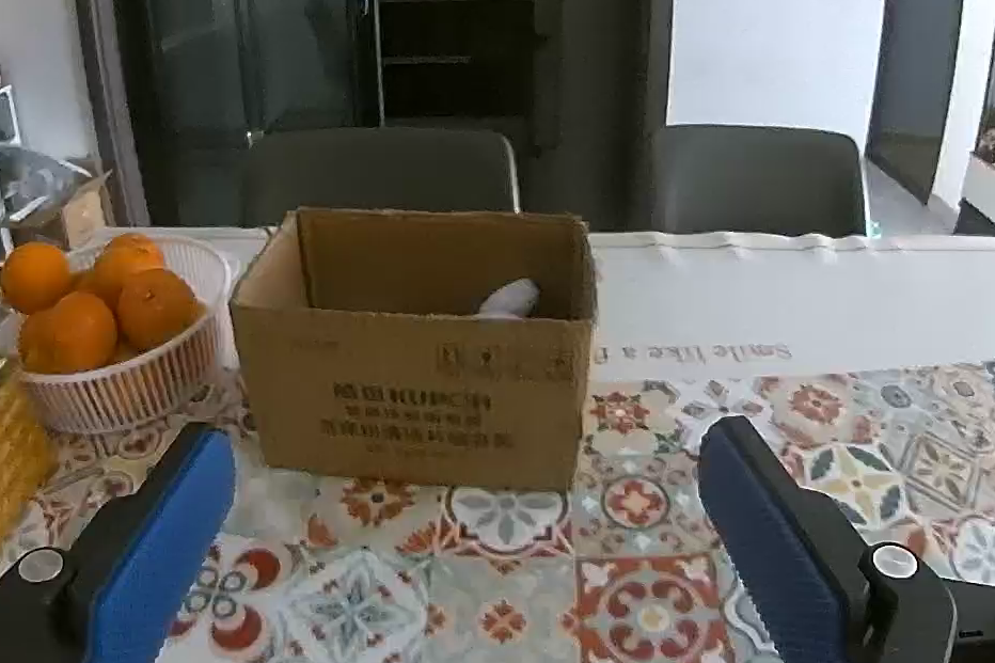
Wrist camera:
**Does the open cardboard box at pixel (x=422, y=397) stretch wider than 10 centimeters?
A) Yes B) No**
A)

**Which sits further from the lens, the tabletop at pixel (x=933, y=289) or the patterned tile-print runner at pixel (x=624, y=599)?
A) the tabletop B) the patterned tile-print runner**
A)

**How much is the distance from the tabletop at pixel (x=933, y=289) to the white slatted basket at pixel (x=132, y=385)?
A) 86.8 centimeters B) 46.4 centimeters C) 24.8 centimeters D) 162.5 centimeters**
A)

